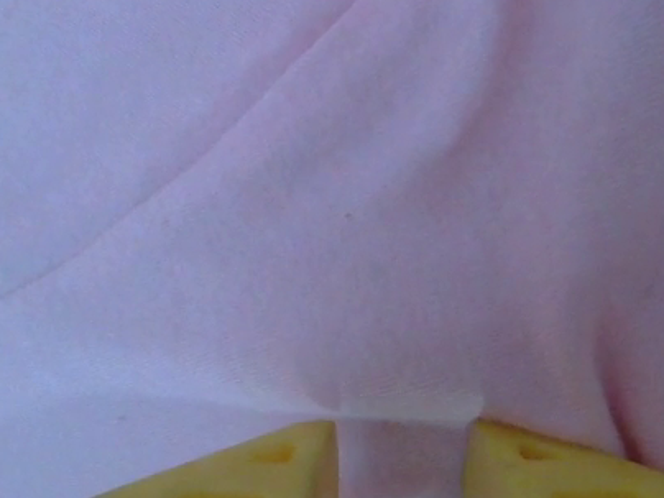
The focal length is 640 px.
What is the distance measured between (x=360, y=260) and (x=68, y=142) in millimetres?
63

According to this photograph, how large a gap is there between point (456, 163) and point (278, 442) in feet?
0.14

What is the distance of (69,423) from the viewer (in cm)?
13.6

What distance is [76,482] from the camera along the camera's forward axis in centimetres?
13.8

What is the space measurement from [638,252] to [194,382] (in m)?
0.08

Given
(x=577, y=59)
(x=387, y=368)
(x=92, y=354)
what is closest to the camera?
(x=577, y=59)

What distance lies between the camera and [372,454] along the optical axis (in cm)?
10.2

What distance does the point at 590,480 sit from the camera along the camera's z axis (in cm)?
7.1

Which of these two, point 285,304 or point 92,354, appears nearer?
point 285,304

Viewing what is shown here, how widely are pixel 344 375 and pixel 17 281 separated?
0.246 feet

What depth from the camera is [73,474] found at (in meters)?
0.14

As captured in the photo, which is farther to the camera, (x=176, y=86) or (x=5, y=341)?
(x=5, y=341)

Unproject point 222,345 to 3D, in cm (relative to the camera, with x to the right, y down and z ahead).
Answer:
(-1.8, 1.6, 11.3)

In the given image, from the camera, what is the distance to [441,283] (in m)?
0.09

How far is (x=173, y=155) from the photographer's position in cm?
11.2

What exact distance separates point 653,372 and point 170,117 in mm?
84

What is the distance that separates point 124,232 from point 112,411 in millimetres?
35

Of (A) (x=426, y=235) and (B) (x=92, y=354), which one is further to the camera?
(B) (x=92, y=354)

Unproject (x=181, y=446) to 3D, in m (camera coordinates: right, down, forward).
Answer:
(-0.027, 0.035, 0.122)

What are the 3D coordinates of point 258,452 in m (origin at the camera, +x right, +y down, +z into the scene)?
(-0.009, 0.025, 0.083)

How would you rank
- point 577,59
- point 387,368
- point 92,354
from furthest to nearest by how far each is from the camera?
point 92,354, point 387,368, point 577,59

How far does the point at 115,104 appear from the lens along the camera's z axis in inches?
4.59

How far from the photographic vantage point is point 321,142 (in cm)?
9.7
